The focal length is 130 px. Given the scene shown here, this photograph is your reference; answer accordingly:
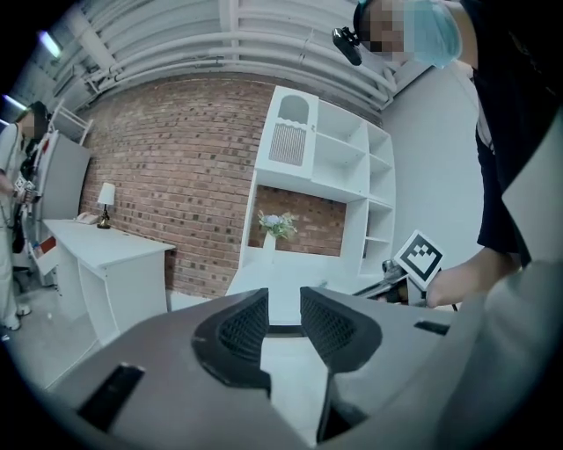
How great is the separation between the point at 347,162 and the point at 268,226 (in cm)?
81.0

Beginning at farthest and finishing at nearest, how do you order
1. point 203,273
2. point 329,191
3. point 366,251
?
point 366,251 → point 203,273 → point 329,191

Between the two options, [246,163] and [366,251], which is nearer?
[246,163]

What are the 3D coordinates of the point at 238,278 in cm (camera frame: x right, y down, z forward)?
(-18.5, 23.0, 52.4)

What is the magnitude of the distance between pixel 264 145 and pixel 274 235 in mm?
500

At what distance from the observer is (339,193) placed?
2.674 feet

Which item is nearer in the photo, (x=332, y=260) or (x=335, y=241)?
(x=332, y=260)

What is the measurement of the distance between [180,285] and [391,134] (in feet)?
8.569

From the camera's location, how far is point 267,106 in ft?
3.185

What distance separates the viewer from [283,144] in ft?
2.172

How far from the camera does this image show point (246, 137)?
3.081 ft

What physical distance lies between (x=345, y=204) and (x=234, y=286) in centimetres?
104.0

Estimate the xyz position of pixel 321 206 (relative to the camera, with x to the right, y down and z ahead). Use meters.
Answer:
(0.312, -0.136, 1.041)

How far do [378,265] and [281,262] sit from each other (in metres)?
0.753

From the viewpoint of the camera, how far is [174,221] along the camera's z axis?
841mm

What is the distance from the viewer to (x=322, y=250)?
3.412 ft

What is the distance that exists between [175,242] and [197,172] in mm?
553

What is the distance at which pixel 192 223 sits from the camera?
2.849ft

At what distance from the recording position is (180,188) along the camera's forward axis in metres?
0.849

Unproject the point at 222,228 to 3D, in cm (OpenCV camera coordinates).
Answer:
(-43.7, 3.7, 91.0)

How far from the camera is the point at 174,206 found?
84.1 cm

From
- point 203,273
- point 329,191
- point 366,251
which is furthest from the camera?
point 366,251

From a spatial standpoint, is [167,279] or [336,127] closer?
[167,279]
